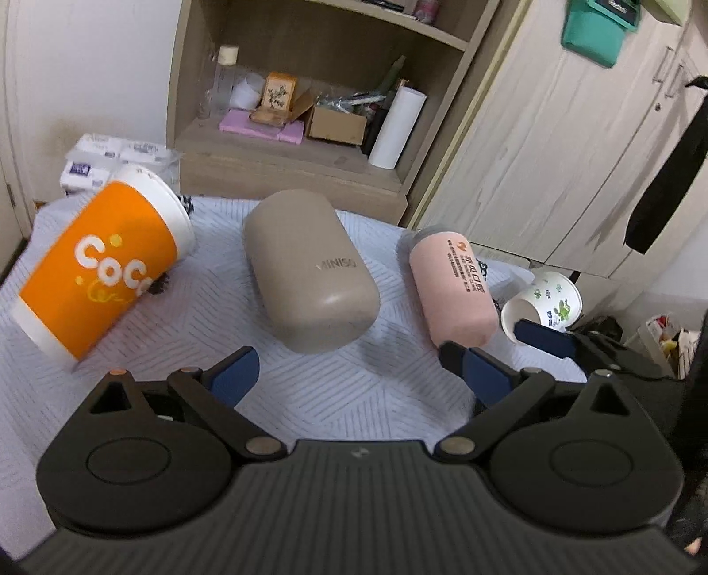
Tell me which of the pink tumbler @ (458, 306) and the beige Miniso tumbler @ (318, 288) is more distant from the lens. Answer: pink tumbler
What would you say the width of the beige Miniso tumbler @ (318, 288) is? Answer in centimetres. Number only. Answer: 7.1
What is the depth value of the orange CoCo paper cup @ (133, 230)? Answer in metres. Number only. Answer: 0.173
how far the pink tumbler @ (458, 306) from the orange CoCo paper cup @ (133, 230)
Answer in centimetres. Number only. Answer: 24.0
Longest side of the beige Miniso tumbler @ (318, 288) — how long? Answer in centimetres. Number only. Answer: 11.9
